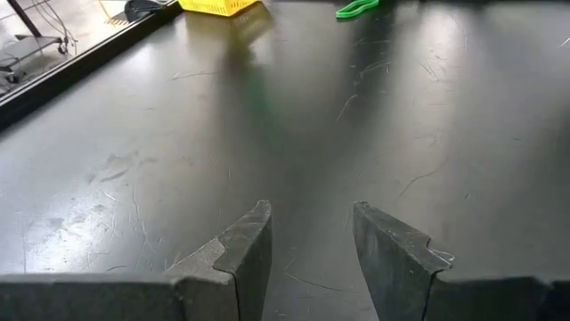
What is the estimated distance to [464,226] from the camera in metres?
0.191

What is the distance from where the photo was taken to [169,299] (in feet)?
0.116

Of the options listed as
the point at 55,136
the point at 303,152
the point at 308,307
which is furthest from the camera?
the point at 55,136

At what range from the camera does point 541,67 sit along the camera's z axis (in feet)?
0.987

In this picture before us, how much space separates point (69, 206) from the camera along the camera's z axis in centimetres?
24.5

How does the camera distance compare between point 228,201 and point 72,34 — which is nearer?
point 228,201

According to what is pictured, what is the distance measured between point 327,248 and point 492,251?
102 mm

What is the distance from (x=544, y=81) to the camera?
0.286 meters

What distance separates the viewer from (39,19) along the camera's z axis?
9.505ft

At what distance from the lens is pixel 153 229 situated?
0.719 ft

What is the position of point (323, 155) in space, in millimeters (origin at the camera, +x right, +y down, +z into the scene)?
(31, -7, 251)

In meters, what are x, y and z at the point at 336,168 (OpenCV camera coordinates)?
(0.040, 0.004, 0.239)

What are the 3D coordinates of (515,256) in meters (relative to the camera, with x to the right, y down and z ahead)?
(0.139, 0.057, 0.175)

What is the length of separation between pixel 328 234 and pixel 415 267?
13.9cm

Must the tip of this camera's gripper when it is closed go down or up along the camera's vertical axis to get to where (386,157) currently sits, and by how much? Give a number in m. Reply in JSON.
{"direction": "up", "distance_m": 0.024}

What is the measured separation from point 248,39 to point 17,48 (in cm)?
324.6

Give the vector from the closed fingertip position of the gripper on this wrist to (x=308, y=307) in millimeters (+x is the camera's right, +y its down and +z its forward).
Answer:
(2, 65, 59)

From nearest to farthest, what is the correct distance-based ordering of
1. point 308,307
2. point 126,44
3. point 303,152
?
1. point 308,307
2. point 303,152
3. point 126,44

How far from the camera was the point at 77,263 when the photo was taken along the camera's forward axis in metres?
0.206

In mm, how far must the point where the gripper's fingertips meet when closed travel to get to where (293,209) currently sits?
108

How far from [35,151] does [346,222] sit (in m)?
0.334

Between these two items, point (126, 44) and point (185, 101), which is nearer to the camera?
point (185, 101)

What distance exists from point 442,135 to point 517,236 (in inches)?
3.93

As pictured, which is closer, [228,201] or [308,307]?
[308,307]

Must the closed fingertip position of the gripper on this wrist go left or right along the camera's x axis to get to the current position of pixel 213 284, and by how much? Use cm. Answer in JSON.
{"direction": "left", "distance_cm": 2.2}

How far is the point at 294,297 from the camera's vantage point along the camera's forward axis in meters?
0.174

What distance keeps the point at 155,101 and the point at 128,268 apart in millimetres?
214
